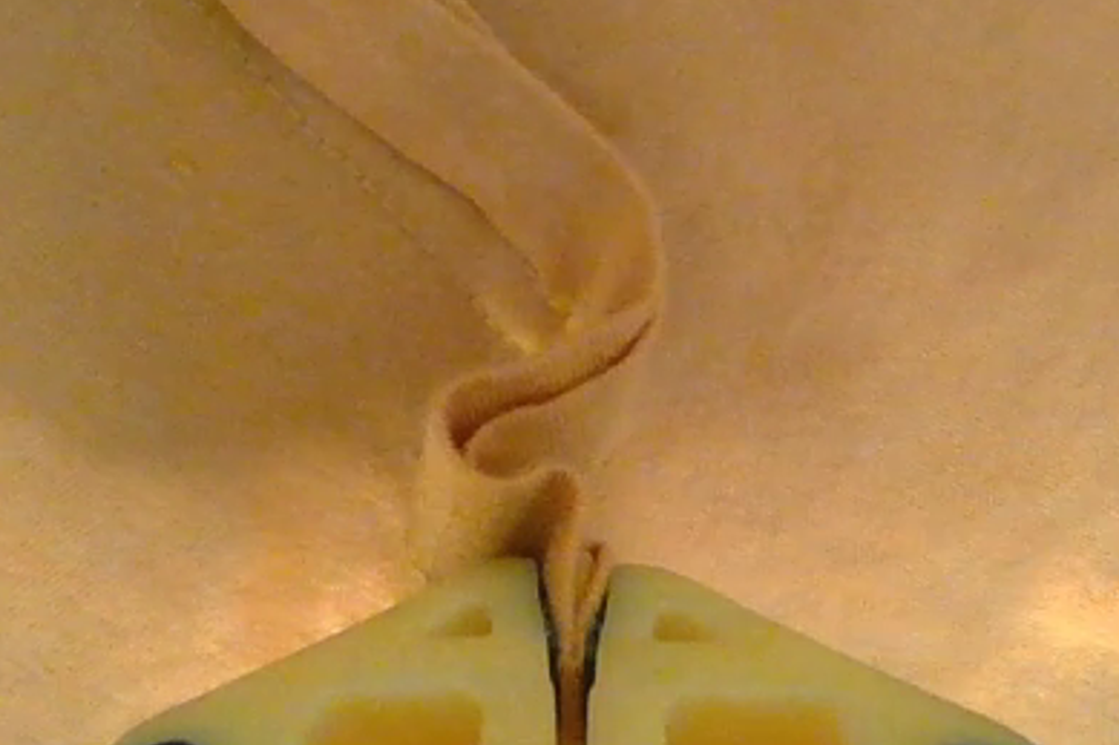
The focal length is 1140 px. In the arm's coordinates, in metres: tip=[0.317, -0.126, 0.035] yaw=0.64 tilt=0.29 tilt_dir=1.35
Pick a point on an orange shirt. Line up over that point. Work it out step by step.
Orange shirt: at (1016, 93)
Where the gripper would land: (553, 572)
Gap right in the picture: about 0.049 m
Gap up in the picture: about 0.041 m
Picture right, in the arm's axes = (cos(yaw), sin(yaw)) = (cos(0.64), sin(0.64)) = (0.802, 0.597)
Picture up, in the arm's axes = (-sin(yaw), cos(yaw)) = (-0.597, 0.802)
Move = gap right * picture right + gap up * picture up = 0.049 * (0.802, 0.597) + 0.041 * (-0.597, 0.802) = (0.015, 0.062) m
Target = tip + move = (0.317, -0.126) + (0.015, 0.062) = (0.332, -0.064) m
Distance to move = sqrt(0.015^2 + 0.062^2) = 0.064 m
Already lined up (within 0.02 m)? 0.064 >= 0.02, so no
